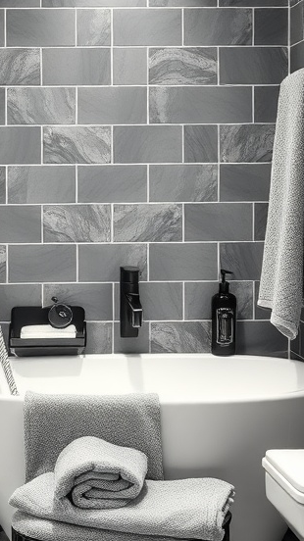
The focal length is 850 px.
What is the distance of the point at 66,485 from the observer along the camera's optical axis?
244 centimetres

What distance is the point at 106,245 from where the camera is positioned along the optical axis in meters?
3.51

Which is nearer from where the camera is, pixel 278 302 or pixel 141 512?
pixel 141 512

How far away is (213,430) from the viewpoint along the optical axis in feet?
9.03

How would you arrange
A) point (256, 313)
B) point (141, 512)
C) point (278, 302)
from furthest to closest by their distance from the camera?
point (256, 313), point (278, 302), point (141, 512)

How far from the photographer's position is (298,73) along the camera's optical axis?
9.87 feet

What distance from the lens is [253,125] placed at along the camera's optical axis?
139 inches

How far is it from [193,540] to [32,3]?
2152 millimetres

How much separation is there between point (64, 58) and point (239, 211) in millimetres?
970

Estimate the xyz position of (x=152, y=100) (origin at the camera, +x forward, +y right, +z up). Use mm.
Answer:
(3478, 3, 707)

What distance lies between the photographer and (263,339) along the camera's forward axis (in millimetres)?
3612

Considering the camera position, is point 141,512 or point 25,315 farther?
point 25,315

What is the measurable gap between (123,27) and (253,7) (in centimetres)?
56

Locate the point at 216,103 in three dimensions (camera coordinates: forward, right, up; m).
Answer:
(3.50, 0.27, 0.70)

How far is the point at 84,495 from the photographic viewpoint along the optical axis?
2.50 meters

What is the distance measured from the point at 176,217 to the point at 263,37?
0.84 metres

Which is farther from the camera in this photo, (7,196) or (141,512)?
(7,196)

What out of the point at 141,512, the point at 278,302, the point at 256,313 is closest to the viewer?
the point at 141,512

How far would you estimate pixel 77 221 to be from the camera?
3489 millimetres

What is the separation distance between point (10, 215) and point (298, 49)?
1356 mm

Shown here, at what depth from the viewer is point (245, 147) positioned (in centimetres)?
353

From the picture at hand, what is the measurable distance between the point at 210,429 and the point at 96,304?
3.10 ft

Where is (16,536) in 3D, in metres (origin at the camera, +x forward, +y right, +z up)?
(2.56, -0.40, -0.78)
